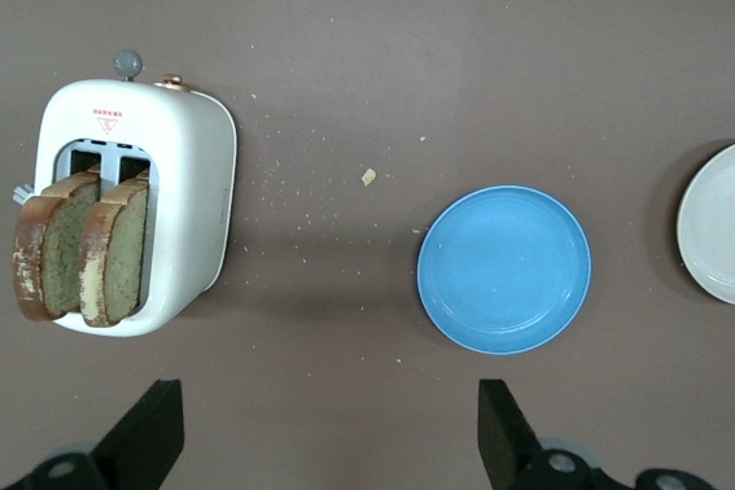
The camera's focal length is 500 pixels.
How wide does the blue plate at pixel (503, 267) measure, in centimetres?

About 20.0 centimetres.

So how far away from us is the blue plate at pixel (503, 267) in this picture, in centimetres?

About 59.0 centimetres.

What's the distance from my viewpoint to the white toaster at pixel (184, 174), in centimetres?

About 42.6 centimetres.

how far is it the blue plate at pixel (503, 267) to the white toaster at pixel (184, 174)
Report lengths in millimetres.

About 370 millimetres.

